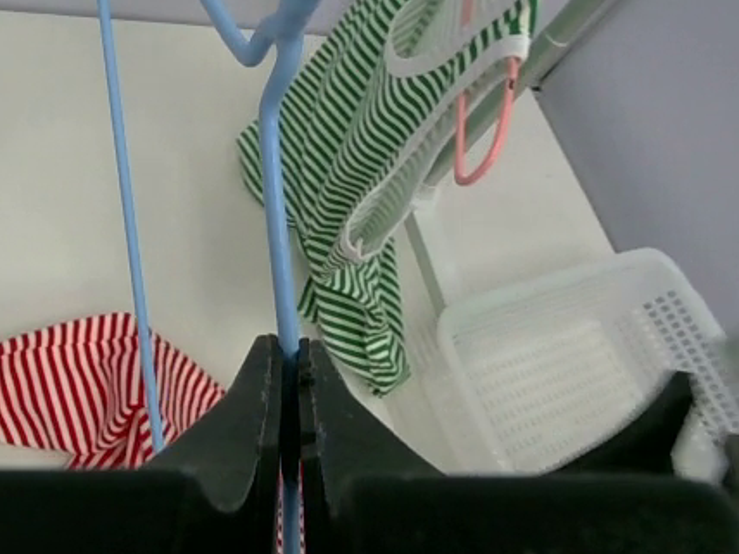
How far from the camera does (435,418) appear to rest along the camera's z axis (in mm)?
648

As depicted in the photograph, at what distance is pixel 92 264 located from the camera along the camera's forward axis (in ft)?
1.835

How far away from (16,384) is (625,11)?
88.9 cm

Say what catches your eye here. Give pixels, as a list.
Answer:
- hanger [270, 90]

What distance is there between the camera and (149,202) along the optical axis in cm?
61.4

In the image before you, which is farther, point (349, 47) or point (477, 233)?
point (477, 233)

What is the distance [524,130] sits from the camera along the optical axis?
0.933 m

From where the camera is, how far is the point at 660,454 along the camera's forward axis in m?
0.318

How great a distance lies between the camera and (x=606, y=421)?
0.747 meters

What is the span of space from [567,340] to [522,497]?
77.5 centimetres

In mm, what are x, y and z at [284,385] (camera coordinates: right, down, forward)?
(-14, 18, 113)

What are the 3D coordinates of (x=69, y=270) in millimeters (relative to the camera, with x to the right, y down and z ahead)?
(-254, -6, 549)

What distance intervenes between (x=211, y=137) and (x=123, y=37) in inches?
5.88

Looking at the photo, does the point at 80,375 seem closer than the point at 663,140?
Yes

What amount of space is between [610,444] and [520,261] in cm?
48.6

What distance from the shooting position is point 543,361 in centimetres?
74.6

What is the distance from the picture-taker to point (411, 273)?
722 mm
